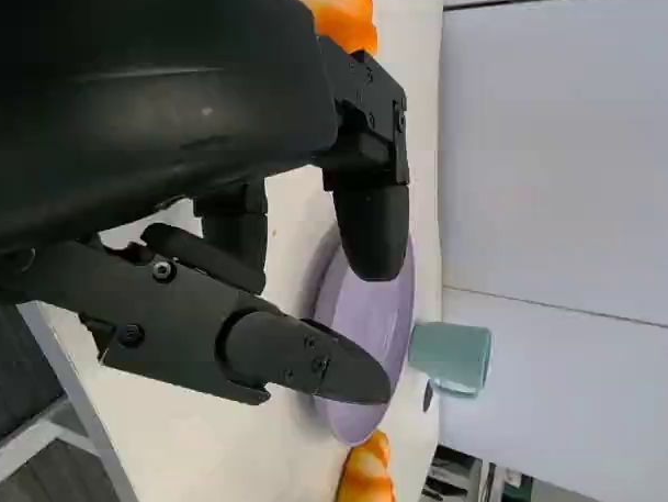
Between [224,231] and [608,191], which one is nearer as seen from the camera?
[224,231]

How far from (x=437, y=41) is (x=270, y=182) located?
40.0 centimetres

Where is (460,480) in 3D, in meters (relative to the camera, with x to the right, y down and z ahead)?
(0.447, 0.817, 1.499)

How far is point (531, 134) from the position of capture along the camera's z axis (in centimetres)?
54.4

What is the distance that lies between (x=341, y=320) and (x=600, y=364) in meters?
0.469

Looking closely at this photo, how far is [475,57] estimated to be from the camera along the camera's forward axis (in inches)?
21.46

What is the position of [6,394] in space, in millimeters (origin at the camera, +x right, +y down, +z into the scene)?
(-667, 294, 879)

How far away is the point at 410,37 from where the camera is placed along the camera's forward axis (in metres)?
0.460

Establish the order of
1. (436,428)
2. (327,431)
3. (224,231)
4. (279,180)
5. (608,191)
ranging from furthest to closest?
(436,428) > (608,191) > (327,431) > (279,180) > (224,231)

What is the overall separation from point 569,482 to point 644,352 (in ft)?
1.019

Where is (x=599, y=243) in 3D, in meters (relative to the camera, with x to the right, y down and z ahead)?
(0.345, -0.010, 0.551)

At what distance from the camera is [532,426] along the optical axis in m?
0.724

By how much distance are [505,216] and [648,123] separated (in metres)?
0.197

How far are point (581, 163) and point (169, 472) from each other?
545 mm

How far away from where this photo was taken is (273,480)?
29.8 centimetres

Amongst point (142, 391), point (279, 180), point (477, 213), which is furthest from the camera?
point (477, 213)

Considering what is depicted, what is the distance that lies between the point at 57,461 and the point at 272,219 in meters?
1.050

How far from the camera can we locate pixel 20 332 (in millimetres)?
891

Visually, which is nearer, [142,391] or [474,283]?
[142,391]

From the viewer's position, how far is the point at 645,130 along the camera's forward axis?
1.564 feet

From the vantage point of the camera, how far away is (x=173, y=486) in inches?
8.25

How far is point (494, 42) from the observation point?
20.72 inches

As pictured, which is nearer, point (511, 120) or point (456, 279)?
point (511, 120)
